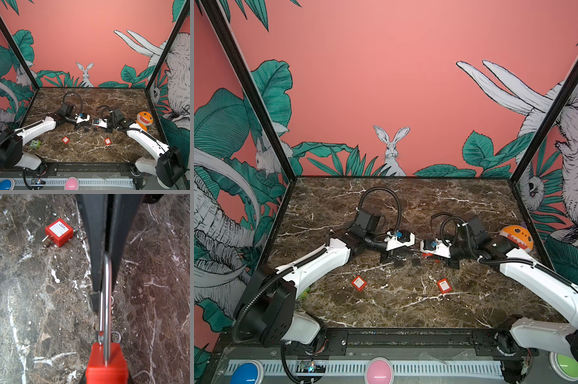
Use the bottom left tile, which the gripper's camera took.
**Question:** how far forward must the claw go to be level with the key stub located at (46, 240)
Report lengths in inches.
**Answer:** Close to 9.5 in.

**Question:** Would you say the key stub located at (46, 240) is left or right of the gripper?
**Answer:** Left!

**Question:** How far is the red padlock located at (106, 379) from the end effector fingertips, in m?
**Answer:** Around 0.035 m, I'd say.

